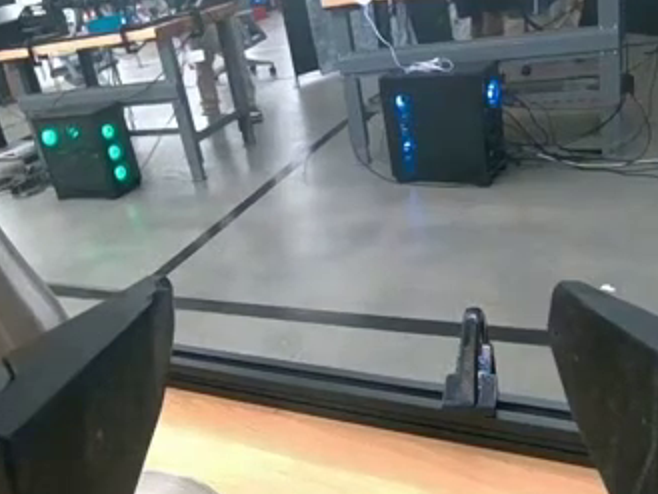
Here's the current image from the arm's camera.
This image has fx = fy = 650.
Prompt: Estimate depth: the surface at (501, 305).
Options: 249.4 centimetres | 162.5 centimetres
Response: 162.5 centimetres

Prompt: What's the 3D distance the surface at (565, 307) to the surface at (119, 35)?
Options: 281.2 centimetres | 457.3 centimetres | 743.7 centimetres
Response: 281.2 centimetres

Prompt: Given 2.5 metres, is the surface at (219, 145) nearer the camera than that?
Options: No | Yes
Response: No

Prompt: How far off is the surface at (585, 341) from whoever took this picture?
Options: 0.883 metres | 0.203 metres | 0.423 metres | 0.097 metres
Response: 0.097 metres

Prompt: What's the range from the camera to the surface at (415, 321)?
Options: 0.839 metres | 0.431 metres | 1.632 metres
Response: 1.632 metres

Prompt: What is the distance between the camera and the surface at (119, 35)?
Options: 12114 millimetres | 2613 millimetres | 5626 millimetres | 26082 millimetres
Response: 2613 millimetres

